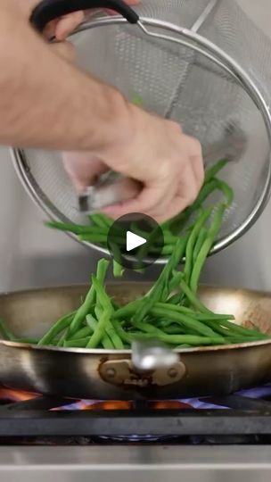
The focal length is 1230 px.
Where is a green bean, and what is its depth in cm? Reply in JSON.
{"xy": [180, 336], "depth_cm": 134.5}
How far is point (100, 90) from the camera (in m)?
1.255
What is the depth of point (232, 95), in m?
1.578
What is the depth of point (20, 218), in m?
1.651
